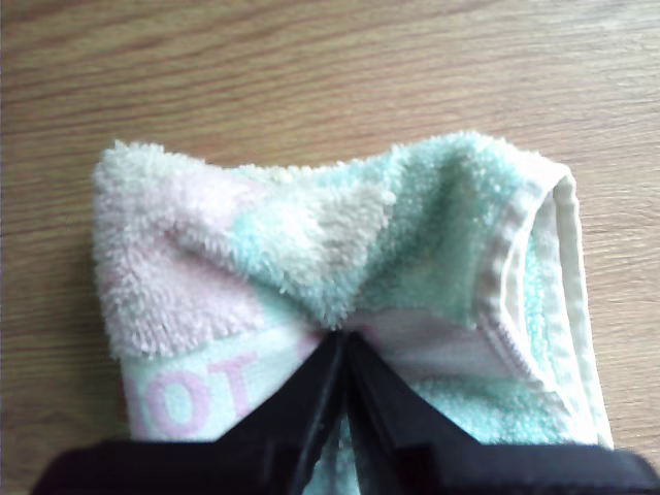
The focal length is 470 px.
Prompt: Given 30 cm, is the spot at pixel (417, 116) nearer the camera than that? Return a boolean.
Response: True

